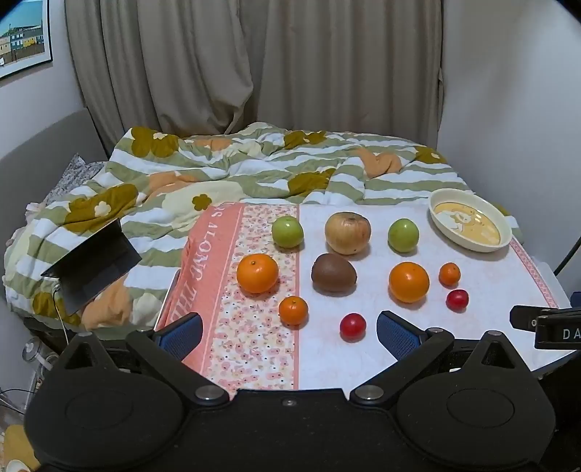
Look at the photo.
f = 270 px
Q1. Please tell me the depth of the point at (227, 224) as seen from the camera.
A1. approximately 49.5cm

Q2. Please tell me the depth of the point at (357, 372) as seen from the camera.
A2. approximately 28.9cm

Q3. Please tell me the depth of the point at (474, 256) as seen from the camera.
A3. approximately 42.0cm

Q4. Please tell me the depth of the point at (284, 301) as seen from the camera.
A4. approximately 33.8cm

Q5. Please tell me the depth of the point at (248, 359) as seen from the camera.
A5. approximately 30.7cm

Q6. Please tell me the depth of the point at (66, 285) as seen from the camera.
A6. approximately 64.3cm

